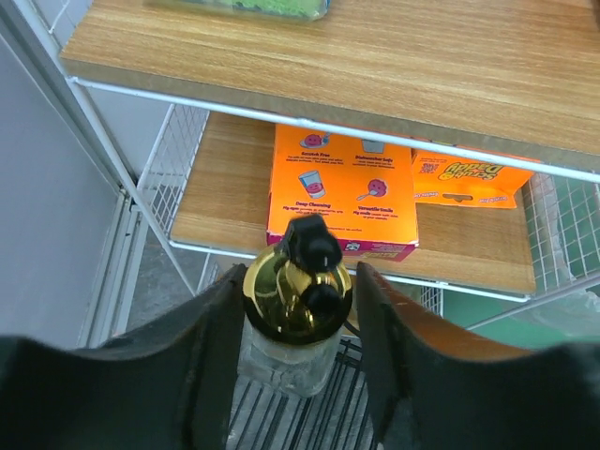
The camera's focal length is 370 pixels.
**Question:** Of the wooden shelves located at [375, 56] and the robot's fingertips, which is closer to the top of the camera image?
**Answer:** The wooden shelves located at [375, 56]

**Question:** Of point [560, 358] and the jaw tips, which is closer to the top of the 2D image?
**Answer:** The jaw tips

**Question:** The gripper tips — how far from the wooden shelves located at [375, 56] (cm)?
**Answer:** Approx. 9.3 centimeters

